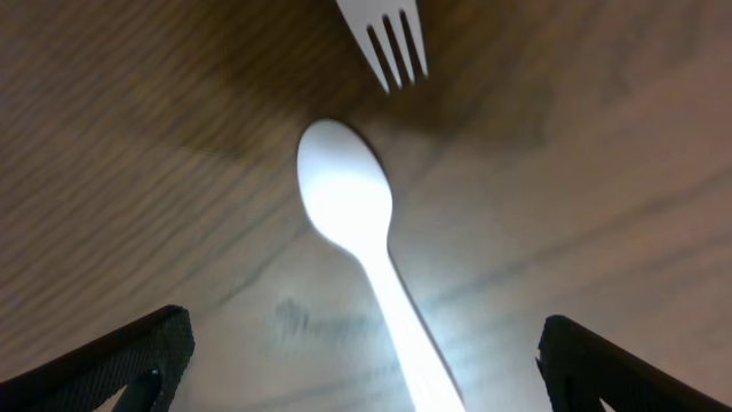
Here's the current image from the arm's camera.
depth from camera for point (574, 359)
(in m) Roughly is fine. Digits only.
0.08
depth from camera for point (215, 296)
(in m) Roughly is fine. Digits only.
0.16
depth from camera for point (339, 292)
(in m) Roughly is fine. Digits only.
0.16
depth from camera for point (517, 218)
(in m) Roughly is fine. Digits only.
0.15
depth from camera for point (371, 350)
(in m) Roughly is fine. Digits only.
0.17
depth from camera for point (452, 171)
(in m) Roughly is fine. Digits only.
0.15
